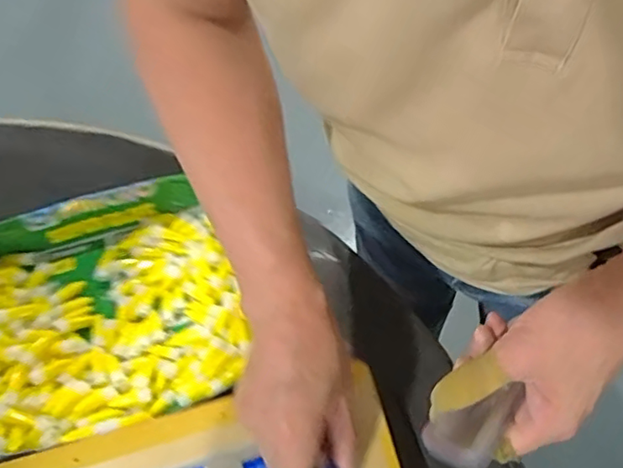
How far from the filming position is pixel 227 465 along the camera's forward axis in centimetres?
43.4

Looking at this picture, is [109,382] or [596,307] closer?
[596,307]

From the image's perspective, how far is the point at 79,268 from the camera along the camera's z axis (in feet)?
1.867

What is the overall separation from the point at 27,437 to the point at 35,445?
12mm

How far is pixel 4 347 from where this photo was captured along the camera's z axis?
522 millimetres

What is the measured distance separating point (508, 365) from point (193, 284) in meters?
0.323

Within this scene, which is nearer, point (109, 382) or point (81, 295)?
point (109, 382)

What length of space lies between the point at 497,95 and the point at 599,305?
126mm

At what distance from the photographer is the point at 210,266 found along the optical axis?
0.551 m

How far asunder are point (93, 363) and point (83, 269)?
0.097m

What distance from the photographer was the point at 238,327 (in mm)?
515

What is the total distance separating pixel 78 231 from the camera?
22.94 inches

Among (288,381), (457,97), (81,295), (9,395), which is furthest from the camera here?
(81,295)

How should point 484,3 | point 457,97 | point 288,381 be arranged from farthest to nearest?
point 288,381, point 457,97, point 484,3

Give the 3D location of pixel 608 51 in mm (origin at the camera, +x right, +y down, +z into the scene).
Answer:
(116, -71, 219)

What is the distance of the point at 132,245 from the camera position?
574 mm

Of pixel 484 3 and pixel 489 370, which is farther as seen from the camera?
pixel 489 370

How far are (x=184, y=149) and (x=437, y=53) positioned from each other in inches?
7.58

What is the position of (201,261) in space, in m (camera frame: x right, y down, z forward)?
(-0.097, 0.026, 0.552)

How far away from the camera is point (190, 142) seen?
38.7 centimetres

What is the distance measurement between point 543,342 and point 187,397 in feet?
1.005

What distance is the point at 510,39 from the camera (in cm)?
22.8

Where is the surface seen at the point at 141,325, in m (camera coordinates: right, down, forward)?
(-0.145, 0.081, 0.534)
